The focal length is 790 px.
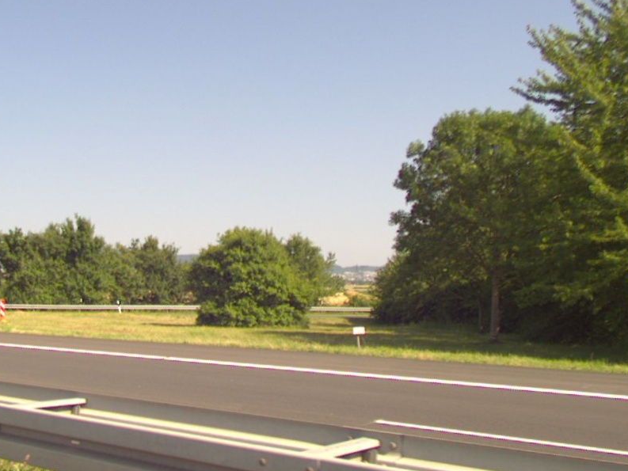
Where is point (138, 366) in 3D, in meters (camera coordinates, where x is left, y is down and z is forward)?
(3.27, 2.39, 14.38)

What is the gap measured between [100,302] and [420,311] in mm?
29841

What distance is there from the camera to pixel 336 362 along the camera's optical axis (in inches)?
599

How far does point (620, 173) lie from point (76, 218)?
180 ft

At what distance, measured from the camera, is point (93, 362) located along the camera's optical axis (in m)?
14.8

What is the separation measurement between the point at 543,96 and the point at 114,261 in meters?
51.7

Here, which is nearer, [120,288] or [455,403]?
[455,403]

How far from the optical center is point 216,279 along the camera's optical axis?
153 feet

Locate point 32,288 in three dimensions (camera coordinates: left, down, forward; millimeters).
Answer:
(25065, 4604, 67575)

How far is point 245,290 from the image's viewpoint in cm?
4572

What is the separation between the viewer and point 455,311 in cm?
5433

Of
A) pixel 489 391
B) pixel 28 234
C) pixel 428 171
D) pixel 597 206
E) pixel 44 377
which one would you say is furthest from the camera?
pixel 28 234

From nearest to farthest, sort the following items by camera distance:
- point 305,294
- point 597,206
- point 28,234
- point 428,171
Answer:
point 597,206 → point 428,171 → point 305,294 → point 28,234

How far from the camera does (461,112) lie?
31.8 metres

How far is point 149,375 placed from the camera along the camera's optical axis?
13042 millimetres

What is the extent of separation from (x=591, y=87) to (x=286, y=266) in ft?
90.4

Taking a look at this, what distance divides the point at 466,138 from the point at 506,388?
20291 millimetres

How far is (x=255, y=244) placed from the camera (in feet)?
153

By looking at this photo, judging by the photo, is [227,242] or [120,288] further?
[120,288]

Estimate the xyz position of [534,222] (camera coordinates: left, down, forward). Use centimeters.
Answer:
(-649, -36, 2594)

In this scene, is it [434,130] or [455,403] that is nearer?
[455,403]

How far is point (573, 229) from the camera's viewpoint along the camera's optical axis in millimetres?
24405

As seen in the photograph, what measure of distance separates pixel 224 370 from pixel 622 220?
11.6 m
